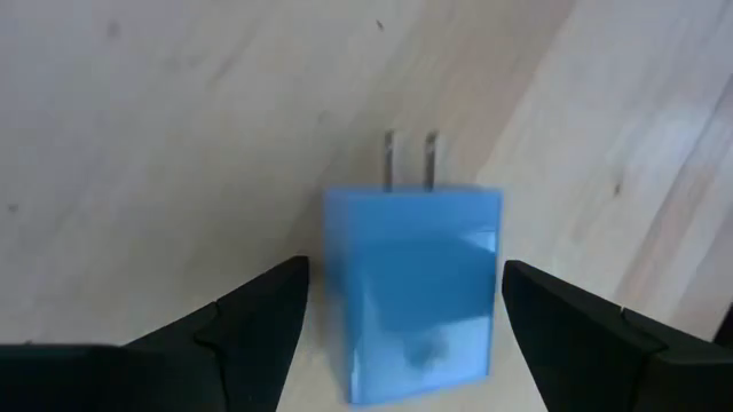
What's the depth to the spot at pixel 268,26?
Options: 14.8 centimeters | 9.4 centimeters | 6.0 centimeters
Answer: 9.4 centimeters
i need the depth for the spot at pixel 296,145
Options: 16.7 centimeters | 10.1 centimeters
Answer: 10.1 centimeters
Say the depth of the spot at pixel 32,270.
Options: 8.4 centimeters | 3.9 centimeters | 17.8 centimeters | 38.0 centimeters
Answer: 8.4 centimeters
